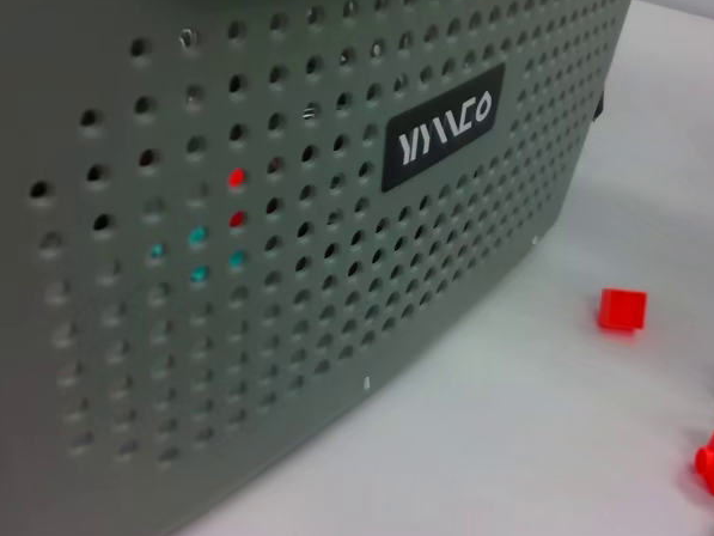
Input: Taking point 208,335 as the reference, how far behind it is point 557,198 in depth, in inches? Answer in JSON.
Output: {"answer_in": 6.5}
Input: At what distance from the camera does point 498,528 appear, in inches? Answer in JSON.
Output: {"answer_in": 8.7}
Input: I'd like to know the distance between point 208,335 and point 657,192. Report lengths in inches. Answer in JSON.
Output: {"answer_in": 13.2}
Input: What is the depth value of point 609,184, in inches? Answer in JSON.
Output: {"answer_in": 16.8}
Input: Point 406,43 and point 657,192: how much farther off is the second one, in inches? Answer in JSON.
Output: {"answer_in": 9.8}
Input: From this vantage point, how far off is point 627,67, in inches? Answer in JSON.
Output: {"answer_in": 24.1}
Input: Next, the distance between point 609,184 and point 406,43. Report lengths in inches. Answer in JSON.
Output: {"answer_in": 11.1}
